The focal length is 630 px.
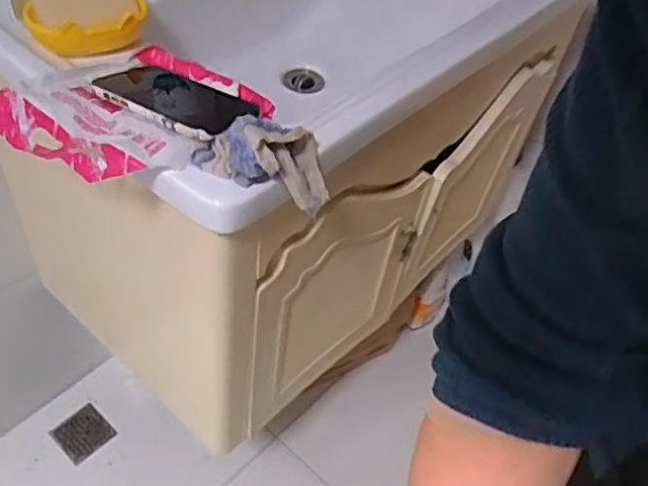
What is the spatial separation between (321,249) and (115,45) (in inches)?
12.89

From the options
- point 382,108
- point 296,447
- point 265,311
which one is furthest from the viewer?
point 296,447

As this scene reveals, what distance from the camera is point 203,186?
0.543 metres

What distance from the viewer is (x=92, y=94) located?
0.605 meters

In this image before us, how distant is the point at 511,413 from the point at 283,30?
79.7 centimetres

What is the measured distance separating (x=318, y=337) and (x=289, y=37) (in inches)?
18.14

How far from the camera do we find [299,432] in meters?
1.314

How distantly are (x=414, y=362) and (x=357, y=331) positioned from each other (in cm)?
43.6

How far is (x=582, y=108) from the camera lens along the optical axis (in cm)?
24.0

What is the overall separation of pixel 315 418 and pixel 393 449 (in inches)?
6.95

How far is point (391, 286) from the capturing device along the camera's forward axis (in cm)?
104.9

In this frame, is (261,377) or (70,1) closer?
(70,1)

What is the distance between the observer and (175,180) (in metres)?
0.541

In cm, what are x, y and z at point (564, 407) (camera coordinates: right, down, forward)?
(11.8, 8.2, 31.5)

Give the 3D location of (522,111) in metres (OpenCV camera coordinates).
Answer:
(0.320, -0.211, 1.063)

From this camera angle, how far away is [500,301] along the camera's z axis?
31.9 centimetres

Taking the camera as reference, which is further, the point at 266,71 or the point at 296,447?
the point at 296,447

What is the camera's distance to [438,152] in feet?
2.927

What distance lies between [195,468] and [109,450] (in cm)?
18.1

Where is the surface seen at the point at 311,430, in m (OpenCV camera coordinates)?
(-0.026, 0.398, 1.321)

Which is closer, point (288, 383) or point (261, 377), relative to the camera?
point (261, 377)

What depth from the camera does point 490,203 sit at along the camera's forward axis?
1290 millimetres

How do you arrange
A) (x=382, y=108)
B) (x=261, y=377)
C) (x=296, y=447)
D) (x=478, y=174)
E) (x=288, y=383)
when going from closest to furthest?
(x=382, y=108) < (x=261, y=377) < (x=288, y=383) < (x=478, y=174) < (x=296, y=447)
